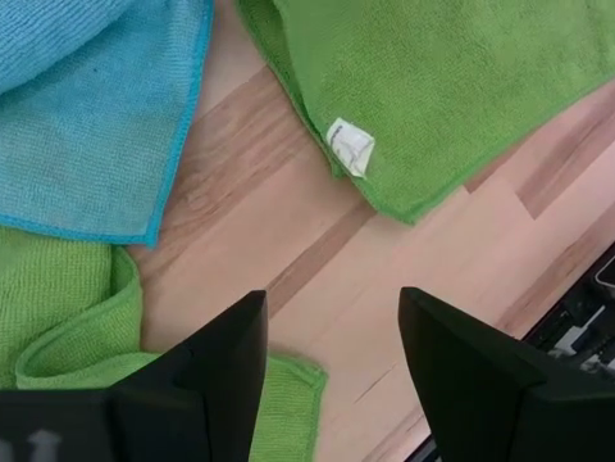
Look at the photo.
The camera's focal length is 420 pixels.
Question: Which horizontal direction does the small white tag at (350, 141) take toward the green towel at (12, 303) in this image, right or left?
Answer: left

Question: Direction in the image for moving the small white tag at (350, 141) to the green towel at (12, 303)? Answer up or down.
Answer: down

